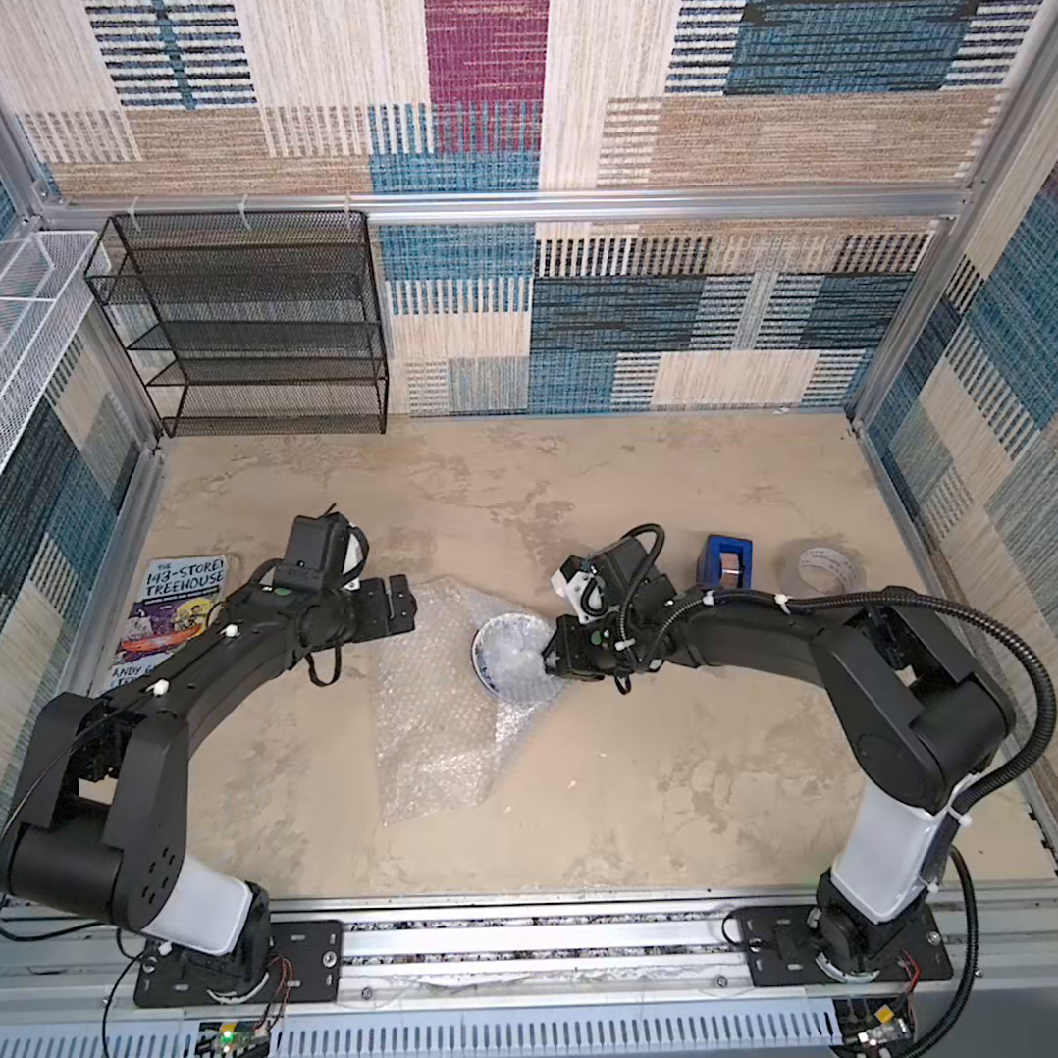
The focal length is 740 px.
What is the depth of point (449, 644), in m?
0.980
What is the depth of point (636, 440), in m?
1.210
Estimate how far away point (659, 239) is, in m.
1.032
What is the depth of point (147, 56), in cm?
82.3
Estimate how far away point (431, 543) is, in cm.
108.2
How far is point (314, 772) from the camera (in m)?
0.878
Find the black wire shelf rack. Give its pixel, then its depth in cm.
(233, 322), 112.1 cm
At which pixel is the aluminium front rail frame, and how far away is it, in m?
(596, 975), 0.746 m
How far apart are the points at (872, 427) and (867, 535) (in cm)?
24.7
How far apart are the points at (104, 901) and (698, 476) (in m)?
0.954
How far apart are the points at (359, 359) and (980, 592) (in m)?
0.938
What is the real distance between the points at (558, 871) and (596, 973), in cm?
9.9
